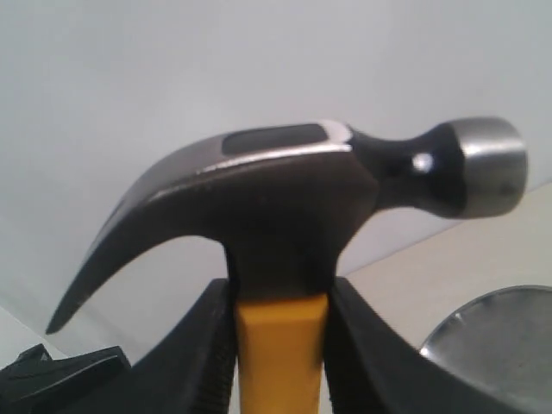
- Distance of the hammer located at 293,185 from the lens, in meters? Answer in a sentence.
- The hammer located at 293,185 sits 0.080 meters from the camera.
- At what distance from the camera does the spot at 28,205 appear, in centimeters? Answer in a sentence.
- From the lens, the spot at 28,205 is about 101.4 centimeters away.
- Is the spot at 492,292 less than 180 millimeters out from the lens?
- nope
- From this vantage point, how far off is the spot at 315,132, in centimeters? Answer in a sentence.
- From where the picture was taken, the spot at 315,132 is about 8.5 centimeters away.
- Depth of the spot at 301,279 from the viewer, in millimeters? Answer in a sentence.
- The spot at 301,279 has a depth from the camera of 94 millimeters.
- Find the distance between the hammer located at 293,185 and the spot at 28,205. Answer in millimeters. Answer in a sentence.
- The Euclidean distance from the hammer located at 293,185 to the spot at 28,205 measures 1102 millimeters.
